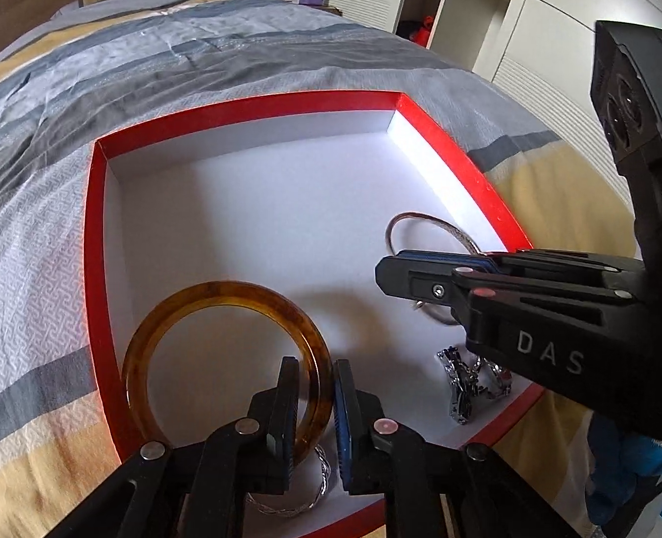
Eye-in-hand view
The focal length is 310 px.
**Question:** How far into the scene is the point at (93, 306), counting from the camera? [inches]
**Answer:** approximately 3.3 inches

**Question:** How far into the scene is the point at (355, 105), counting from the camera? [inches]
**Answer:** approximately 7.4 inches

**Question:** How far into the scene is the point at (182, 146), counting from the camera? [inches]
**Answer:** approximately 6.0 inches

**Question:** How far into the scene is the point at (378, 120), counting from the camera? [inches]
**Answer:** approximately 8.1 inches

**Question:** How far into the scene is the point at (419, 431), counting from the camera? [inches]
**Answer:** approximately 4.6 inches

